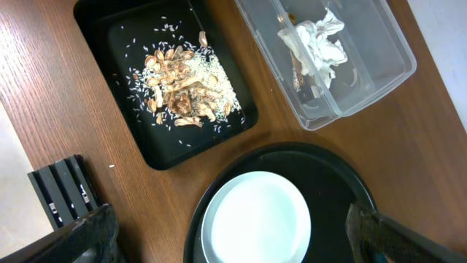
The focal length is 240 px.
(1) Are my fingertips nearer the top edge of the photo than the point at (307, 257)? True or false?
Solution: true
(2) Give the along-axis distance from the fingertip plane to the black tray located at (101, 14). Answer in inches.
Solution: 13.2 in
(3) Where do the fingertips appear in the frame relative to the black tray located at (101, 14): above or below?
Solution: below
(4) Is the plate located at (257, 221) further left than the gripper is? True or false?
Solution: false
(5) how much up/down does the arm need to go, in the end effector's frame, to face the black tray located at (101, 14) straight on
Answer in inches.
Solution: up by 3.0 in
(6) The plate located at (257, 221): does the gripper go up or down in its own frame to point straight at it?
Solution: down
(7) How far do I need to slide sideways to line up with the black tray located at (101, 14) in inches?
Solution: left by 8.1 in
